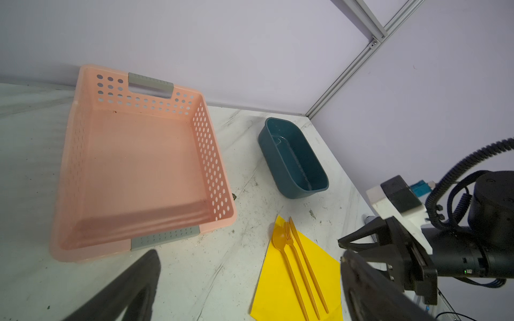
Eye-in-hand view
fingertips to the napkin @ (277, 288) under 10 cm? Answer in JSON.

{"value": false}

